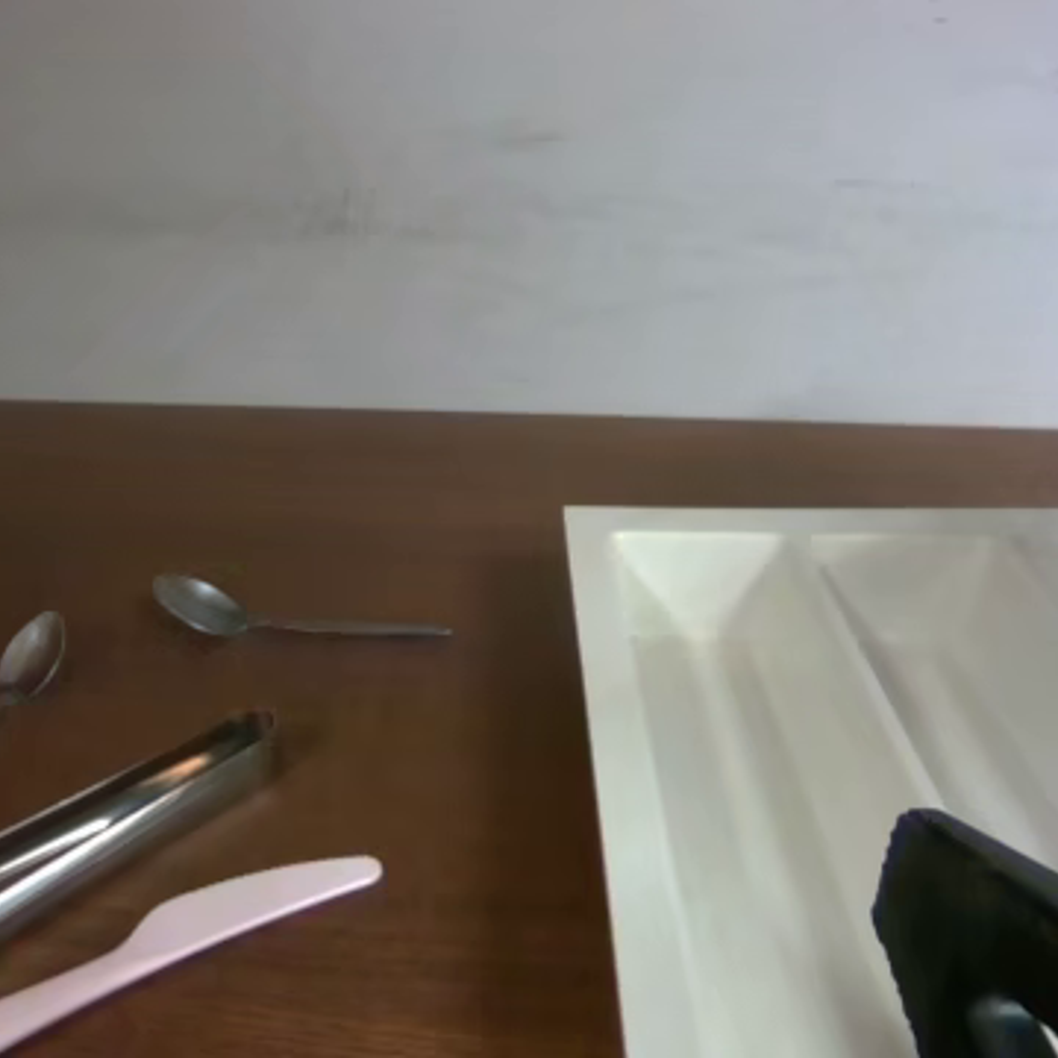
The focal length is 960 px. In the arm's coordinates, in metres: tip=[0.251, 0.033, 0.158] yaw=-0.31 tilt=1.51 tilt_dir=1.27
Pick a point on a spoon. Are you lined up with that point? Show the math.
Spoon: at (189, 598)
Spot straight below the gripper: below the image
Error right in the image: about -0.115 m
Error up in the image: about 0.286 m
Image right, in the arm's axes = (cos(yaw), sin(yaw)) = (cos(-0.31), sin(-0.31)) = (0.952, -0.305)
Image up, in the arm's axes = (-sin(yaw), cos(yaw)) = (0.305, 0.952)
Move = error right * image right + error up * image up = -0.115 * (0.952, -0.305) + 0.286 * (0.305, 0.952) = (-0.022, 0.307) m
Goal = tip + move = (0.251, 0.033) + (-0.022, 0.307) = (0.229, 0.340) m
Distance to move = sqrt((-0.022)^2 + 0.307^2) = 0.308 m
Lined up (within 0.02 m)? 0.308 >= 0.02, so no
